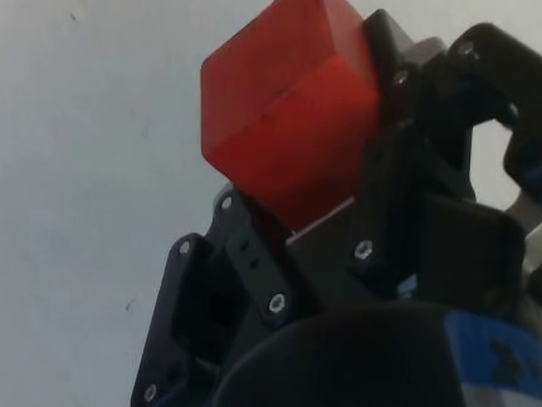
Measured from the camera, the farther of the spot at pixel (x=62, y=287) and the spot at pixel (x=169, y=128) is the spot at pixel (x=62, y=287).
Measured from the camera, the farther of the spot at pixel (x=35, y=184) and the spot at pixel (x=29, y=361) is the spot at pixel (x=29, y=361).
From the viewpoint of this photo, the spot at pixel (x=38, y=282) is 58.6 centimeters away.
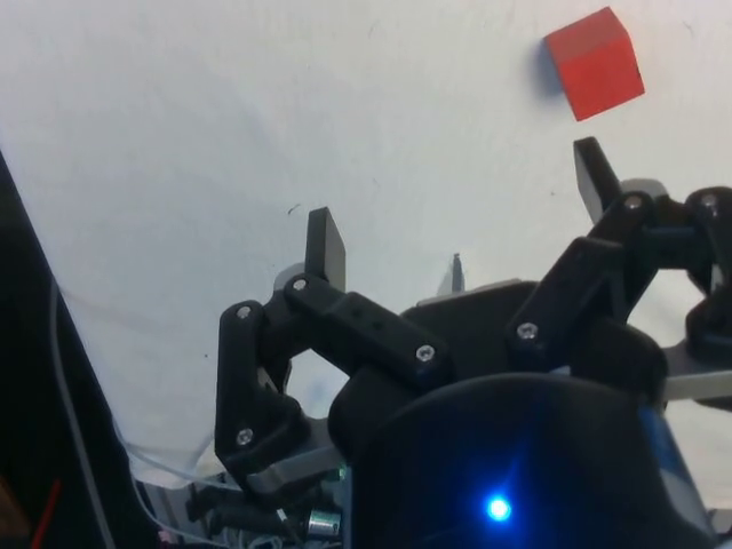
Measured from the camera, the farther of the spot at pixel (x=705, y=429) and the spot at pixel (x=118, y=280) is the spot at pixel (x=705, y=429).
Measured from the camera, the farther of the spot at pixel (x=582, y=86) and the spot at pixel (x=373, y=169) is the spot at pixel (x=373, y=169).
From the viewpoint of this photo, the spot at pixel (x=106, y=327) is 70.8 centimeters away.
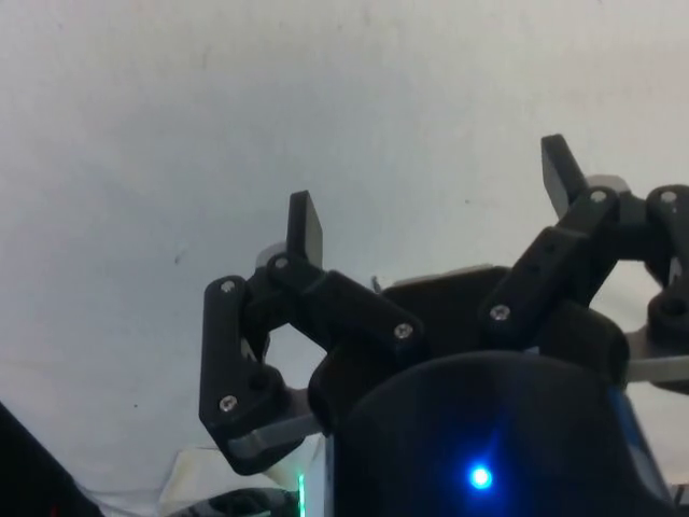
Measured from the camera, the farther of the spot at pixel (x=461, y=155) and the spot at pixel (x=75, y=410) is the spot at pixel (x=75, y=410).
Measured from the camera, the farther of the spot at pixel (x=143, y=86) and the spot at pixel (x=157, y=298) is the spot at pixel (x=157, y=298).
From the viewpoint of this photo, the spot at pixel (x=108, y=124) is 42.8 centimeters away.
